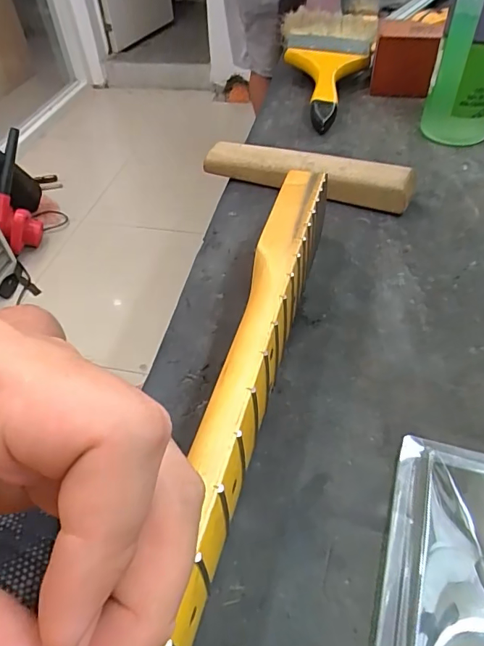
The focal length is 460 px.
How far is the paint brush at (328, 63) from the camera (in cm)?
51.6
